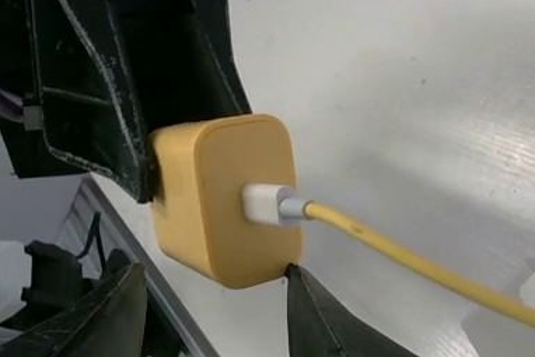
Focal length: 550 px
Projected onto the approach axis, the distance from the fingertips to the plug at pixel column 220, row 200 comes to 5 mm.
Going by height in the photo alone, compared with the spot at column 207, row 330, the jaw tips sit higher.
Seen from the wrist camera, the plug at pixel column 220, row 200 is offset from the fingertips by 2 mm right.
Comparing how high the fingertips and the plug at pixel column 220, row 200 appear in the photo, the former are lower.
